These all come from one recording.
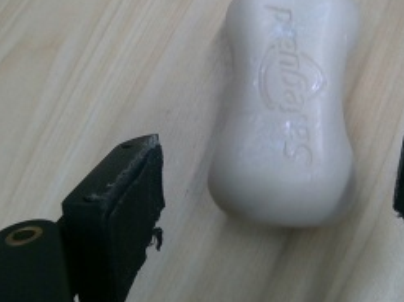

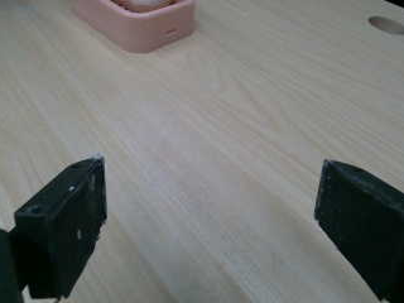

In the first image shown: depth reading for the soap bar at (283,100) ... 11.3 centimeters
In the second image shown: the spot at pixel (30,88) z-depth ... 19.6 centimeters
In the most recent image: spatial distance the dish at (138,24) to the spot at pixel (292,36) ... 17.0 centimeters
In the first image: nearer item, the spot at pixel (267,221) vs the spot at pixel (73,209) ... the spot at pixel (73,209)
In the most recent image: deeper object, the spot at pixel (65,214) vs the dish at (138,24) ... the dish at (138,24)
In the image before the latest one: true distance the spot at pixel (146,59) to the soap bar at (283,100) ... 7.6 centimeters
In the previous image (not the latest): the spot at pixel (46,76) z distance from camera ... 17.2 centimeters
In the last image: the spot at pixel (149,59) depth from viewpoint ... 24.0 centimeters
